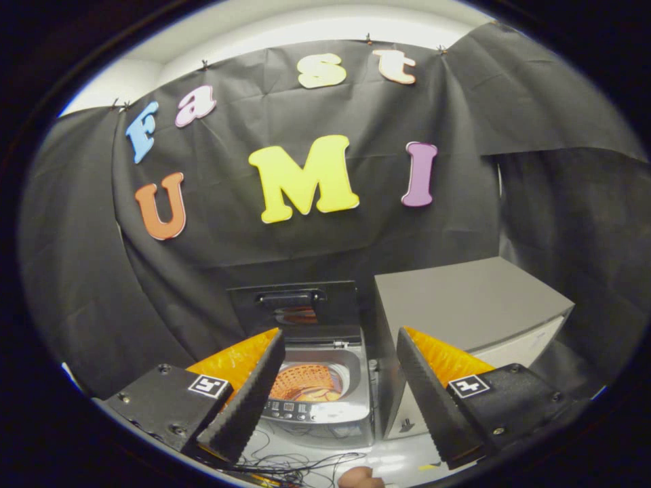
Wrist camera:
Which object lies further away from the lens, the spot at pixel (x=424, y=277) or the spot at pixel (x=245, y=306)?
The spot at pixel (x=245, y=306), it's more distant.
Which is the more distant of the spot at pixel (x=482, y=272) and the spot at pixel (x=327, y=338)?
It would be the spot at pixel (x=327, y=338).
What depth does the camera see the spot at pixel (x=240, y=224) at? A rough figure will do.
Close to 790 millimetres.
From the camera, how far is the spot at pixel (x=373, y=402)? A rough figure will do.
Around 400 millimetres.
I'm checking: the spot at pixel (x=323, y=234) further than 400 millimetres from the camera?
yes
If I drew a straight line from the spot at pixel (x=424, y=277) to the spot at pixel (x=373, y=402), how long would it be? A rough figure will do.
Just about 404 millimetres.
